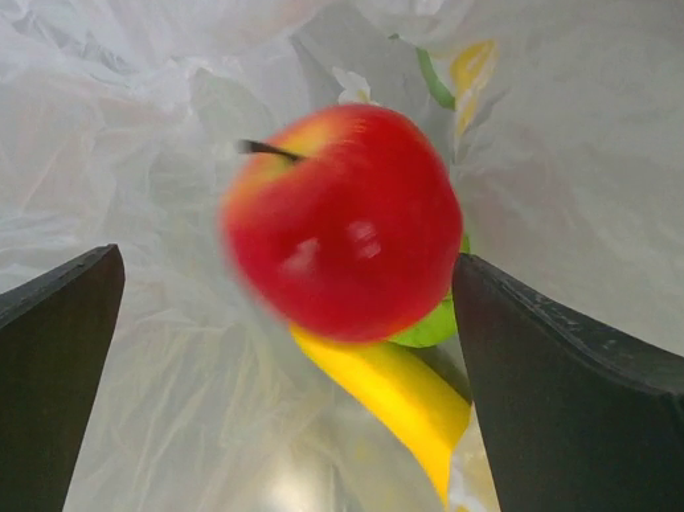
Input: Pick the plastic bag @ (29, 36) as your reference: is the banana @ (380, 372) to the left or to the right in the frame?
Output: right
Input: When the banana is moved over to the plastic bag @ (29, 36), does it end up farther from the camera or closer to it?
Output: farther
